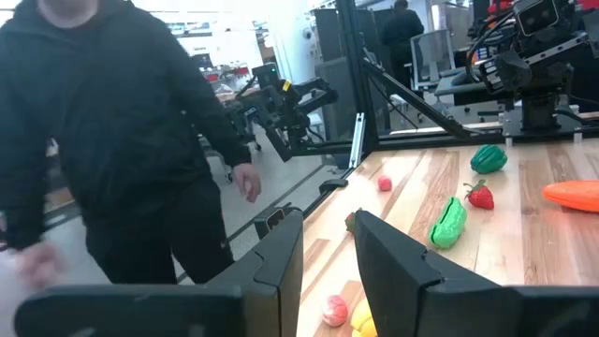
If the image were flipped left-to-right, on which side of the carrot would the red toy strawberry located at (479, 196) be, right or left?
right
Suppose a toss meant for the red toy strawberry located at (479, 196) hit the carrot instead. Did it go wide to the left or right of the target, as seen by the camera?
right
